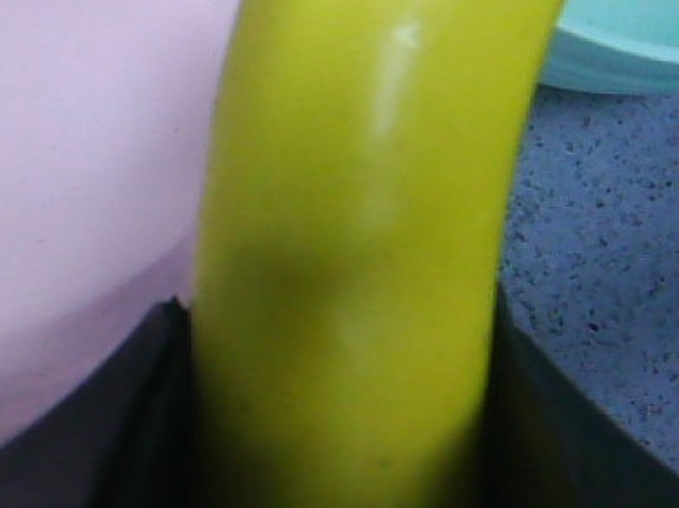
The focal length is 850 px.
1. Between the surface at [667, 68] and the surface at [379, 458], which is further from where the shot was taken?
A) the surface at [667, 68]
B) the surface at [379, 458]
A
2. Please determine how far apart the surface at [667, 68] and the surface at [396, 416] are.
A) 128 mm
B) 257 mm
A
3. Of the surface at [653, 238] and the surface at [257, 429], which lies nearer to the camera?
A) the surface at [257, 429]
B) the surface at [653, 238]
A
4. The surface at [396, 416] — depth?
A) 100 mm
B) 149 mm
A
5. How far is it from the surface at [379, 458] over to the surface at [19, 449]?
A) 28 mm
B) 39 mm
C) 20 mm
B
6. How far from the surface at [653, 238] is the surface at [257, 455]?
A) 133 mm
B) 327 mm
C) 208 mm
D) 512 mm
C
